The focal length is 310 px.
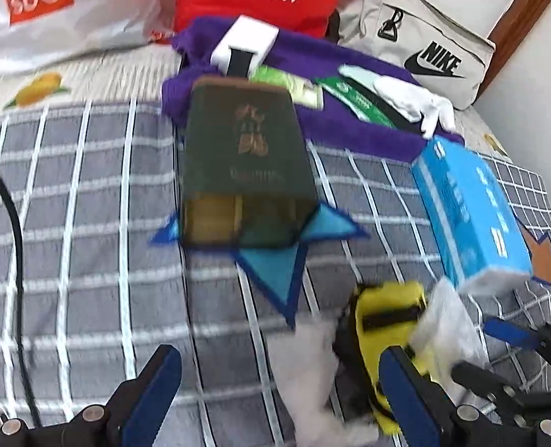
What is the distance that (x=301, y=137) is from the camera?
21.1cm

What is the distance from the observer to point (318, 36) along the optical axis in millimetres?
430

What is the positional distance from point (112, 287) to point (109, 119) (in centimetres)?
15.4

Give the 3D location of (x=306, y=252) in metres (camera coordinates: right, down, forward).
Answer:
(0.023, 0.021, 0.229)

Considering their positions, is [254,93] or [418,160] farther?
[418,160]

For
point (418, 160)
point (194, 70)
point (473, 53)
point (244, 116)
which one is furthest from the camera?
point (473, 53)

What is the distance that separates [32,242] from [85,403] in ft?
0.39

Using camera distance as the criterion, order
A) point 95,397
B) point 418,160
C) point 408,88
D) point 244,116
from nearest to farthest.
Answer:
point 95,397 < point 244,116 < point 418,160 < point 408,88

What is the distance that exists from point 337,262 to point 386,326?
61 mm

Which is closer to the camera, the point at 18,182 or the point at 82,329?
the point at 82,329

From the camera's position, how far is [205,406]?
0.15 metres

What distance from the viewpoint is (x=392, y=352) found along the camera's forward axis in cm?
9.7

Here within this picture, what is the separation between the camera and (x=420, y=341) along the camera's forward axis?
0.19 meters

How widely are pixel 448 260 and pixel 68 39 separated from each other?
476 millimetres

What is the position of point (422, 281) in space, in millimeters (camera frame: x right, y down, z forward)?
(128, 48, 247)

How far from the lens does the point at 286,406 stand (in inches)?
6.34

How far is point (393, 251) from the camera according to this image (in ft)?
0.84

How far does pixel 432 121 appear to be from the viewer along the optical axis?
366 mm

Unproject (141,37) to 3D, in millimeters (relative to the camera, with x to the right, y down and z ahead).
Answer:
(-171, -248, 328)

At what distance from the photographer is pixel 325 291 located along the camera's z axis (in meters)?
0.21

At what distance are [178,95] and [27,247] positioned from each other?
0.16 meters

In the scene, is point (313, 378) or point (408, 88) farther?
point (408, 88)
